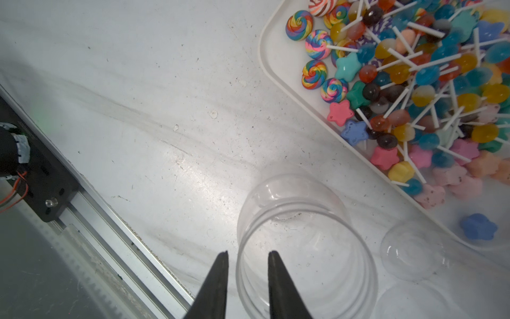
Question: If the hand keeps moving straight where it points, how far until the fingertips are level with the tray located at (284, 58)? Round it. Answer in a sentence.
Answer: The remaining forward travel before the fingers are even with the tray located at (284, 58) is 15 cm.

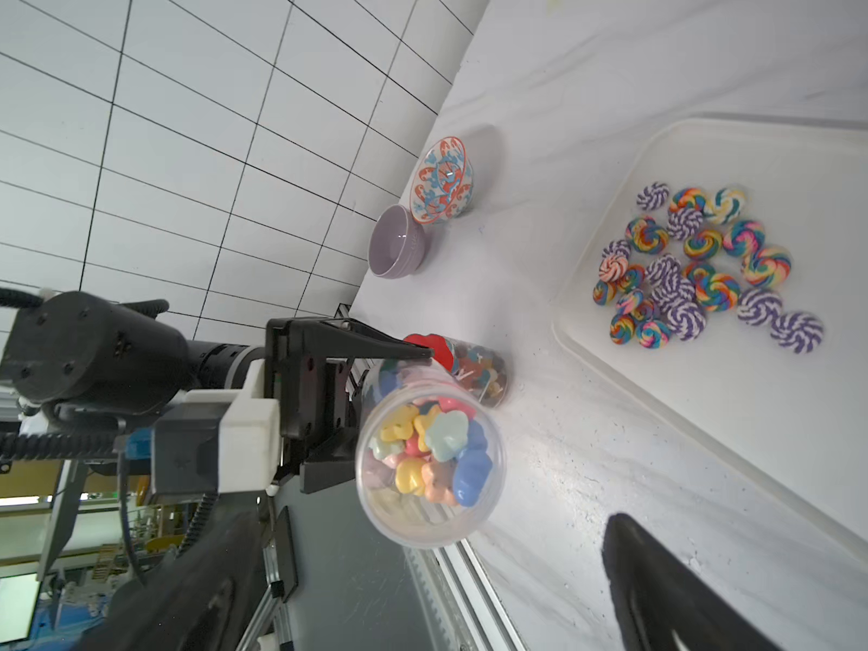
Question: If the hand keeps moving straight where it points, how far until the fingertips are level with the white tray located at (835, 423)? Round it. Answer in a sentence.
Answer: The remaining forward travel before the fingers are even with the white tray located at (835, 423) is 12 cm.

